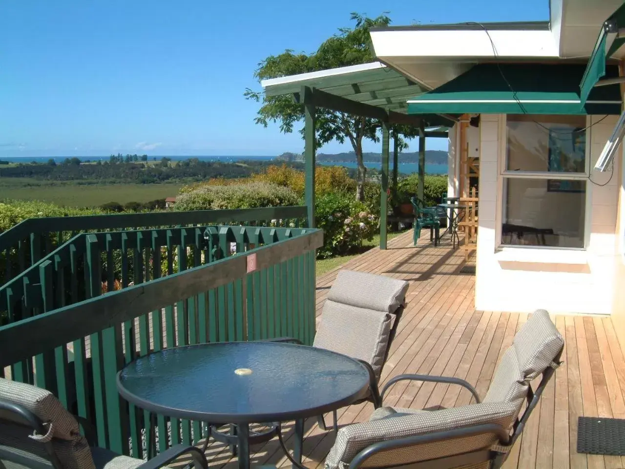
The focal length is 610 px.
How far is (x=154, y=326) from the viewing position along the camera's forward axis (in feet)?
9.37

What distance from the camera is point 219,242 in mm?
5047

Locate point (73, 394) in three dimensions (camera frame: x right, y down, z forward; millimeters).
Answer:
(-1328, 889, 3383)

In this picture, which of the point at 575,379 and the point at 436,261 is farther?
the point at 436,261

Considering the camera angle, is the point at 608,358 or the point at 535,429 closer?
the point at 535,429

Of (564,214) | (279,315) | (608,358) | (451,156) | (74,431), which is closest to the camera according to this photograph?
(74,431)

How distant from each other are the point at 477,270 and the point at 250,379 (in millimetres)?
4518

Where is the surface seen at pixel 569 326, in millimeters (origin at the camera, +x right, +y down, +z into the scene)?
(2430, 872, 5766)

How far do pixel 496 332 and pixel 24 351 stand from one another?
4526mm

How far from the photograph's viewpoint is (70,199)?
15188 millimetres

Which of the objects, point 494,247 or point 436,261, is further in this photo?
point 436,261

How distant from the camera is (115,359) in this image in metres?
2.53

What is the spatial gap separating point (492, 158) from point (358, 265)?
3759 millimetres

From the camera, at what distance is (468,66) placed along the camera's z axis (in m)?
6.55

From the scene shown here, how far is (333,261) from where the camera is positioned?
37.4ft

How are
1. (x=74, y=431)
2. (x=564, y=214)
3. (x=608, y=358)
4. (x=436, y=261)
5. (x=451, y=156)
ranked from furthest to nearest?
(x=451, y=156) > (x=436, y=261) > (x=564, y=214) > (x=608, y=358) > (x=74, y=431)

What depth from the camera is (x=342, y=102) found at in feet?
27.3

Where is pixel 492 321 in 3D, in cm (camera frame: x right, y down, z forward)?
(178, 86, 604)

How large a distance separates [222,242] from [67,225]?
1725 millimetres

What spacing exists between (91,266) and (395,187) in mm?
13073

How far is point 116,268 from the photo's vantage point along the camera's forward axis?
29.1ft

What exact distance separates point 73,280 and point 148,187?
18374 millimetres

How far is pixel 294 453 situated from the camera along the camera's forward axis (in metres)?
2.91
